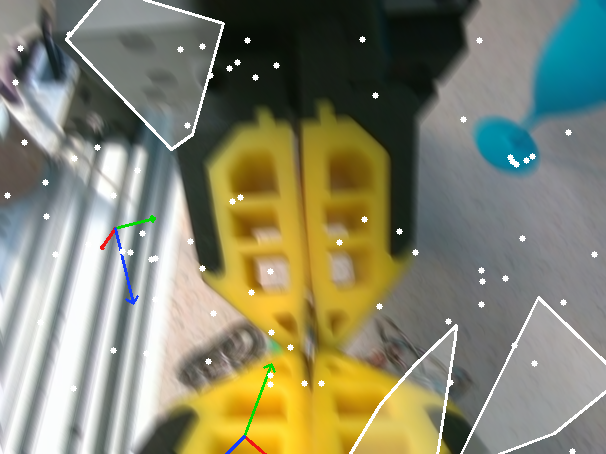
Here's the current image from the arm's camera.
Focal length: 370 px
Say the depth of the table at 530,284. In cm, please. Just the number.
34.9
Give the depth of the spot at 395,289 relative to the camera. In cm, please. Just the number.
32.9
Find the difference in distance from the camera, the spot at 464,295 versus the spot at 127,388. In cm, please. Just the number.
6.3
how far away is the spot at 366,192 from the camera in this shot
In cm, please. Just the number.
8.7
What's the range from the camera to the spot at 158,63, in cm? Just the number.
8.7
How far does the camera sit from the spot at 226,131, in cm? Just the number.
8.2
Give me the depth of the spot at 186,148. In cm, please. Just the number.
8.2
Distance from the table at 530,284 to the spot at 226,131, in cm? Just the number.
36.1
